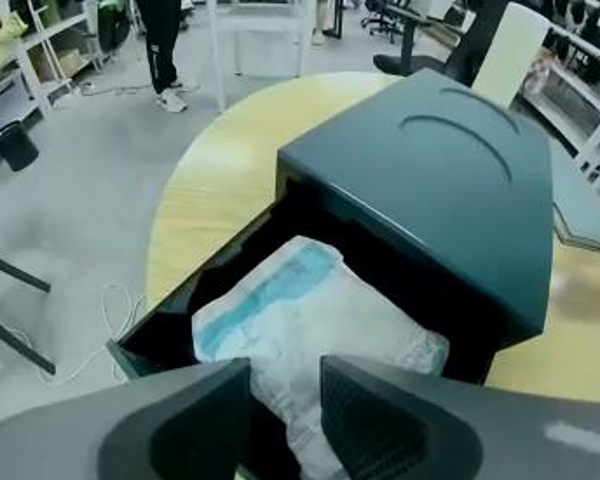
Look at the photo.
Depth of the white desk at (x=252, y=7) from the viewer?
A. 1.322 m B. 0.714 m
A
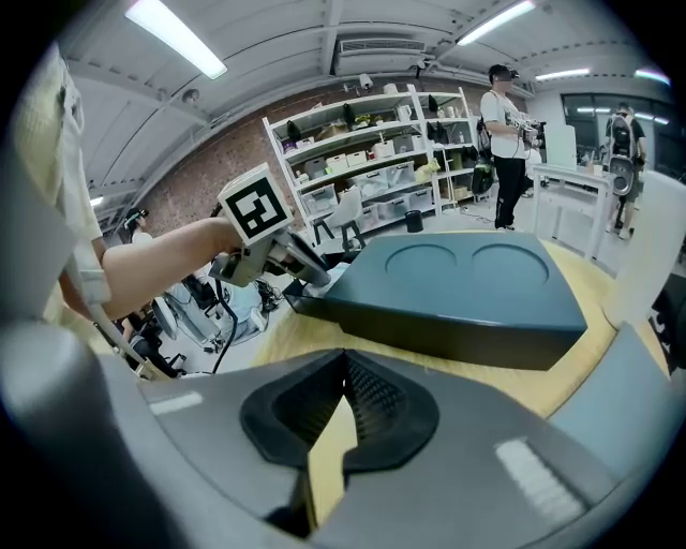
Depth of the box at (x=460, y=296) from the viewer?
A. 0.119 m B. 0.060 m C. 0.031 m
A
